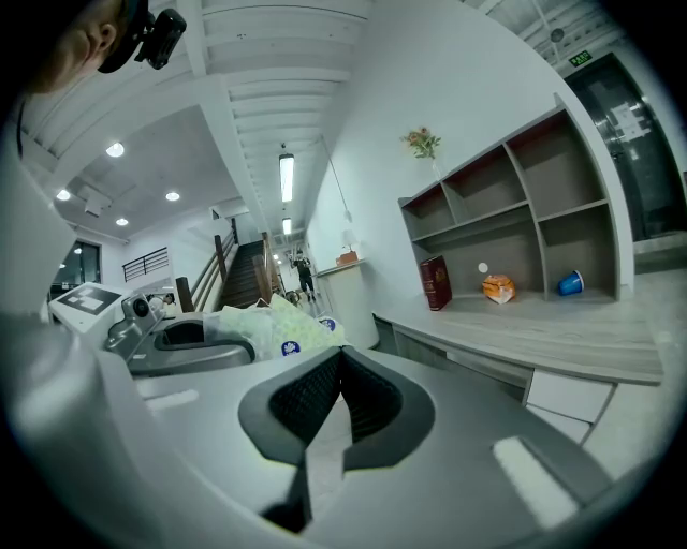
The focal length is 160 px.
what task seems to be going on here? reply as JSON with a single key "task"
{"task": "handling or tidying small items on a desk with grippers"}
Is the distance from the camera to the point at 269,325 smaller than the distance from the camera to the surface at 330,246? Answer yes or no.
Yes.
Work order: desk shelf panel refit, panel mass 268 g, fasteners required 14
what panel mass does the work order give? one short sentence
The panel mass is 268 g.
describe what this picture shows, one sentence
A fisheye view from a gripper in a white-walled indoor space, with a grey wood desk and shelf unit on the right and a staircase in the background.
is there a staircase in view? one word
Yes
